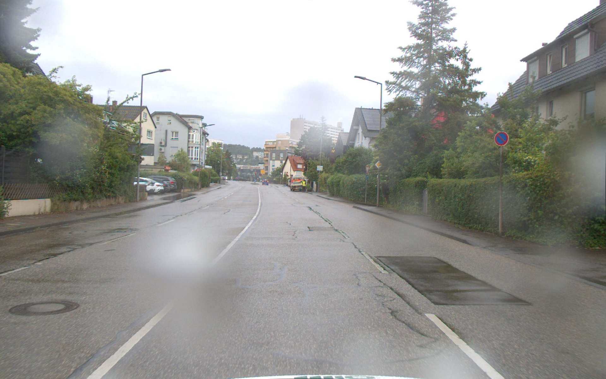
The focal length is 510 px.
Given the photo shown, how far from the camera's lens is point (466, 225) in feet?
62.9

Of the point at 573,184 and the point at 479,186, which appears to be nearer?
the point at 573,184

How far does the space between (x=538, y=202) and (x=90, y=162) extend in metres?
20.3

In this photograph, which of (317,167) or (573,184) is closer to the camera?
(573,184)

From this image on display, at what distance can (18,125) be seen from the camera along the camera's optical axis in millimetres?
20728

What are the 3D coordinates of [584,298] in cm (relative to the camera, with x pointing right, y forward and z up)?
(395, 728, -152)

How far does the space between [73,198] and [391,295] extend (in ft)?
66.1

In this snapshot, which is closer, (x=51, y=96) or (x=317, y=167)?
(x=51, y=96)

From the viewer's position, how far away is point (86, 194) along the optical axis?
25386 millimetres

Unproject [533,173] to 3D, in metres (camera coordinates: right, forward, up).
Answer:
(6.29, 14.22, 0.35)

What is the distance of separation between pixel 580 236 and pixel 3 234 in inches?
617

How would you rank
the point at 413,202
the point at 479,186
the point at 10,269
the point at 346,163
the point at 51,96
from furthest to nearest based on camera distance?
the point at 346,163 → the point at 413,202 → the point at 51,96 → the point at 479,186 → the point at 10,269

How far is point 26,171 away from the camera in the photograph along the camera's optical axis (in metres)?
21.0

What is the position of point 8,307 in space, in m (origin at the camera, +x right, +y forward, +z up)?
(-3.70, 6.31, -1.43)

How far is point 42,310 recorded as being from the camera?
630 centimetres

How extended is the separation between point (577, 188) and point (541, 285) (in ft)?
20.0

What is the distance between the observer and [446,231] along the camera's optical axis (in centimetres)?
1647

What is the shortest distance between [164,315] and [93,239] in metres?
8.96

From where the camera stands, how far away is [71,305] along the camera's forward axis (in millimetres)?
6513

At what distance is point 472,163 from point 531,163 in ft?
13.1

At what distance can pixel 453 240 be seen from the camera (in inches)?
574

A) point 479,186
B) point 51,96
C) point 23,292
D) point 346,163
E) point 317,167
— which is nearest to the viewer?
point 23,292

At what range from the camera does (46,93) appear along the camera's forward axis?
1987cm
